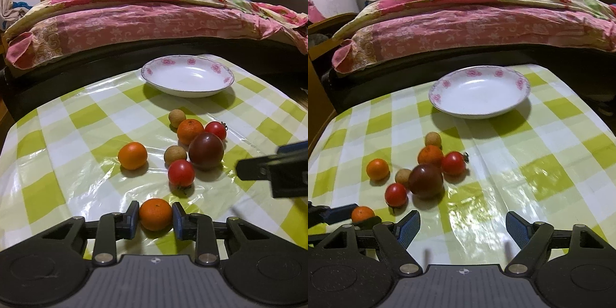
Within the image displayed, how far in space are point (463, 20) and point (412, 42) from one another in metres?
0.13

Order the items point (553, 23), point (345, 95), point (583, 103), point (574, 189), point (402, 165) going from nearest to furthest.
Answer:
point (574, 189)
point (402, 165)
point (583, 103)
point (553, 23)
point (345, 95)

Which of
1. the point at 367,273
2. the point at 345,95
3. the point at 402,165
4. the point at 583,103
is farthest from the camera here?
the point at 345,95

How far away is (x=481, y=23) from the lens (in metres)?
0.34

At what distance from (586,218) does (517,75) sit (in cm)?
28.0

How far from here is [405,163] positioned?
26.0cm

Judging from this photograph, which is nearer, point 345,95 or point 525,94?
point 525,94

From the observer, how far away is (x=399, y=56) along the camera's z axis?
1.247 ft

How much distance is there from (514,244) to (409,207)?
12.7cm

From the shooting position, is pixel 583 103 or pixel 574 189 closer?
pixel 574 189

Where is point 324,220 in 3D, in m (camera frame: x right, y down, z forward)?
(-0.149, 0.067, 0.149)

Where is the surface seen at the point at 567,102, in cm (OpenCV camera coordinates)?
(19.8, -10.1, 29.8)

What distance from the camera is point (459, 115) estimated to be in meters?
0.27

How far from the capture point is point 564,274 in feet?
0.14

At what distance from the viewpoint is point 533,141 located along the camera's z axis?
251 mm

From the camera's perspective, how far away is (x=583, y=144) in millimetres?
228

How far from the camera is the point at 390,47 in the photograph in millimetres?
362

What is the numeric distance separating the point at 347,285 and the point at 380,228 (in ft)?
0.15

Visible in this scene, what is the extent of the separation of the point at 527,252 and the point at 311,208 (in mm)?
205

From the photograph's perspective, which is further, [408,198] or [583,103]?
[583,103]

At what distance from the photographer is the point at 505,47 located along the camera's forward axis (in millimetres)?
384

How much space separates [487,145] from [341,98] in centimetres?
40.5

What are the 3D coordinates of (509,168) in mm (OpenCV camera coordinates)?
(60, 17, 227)
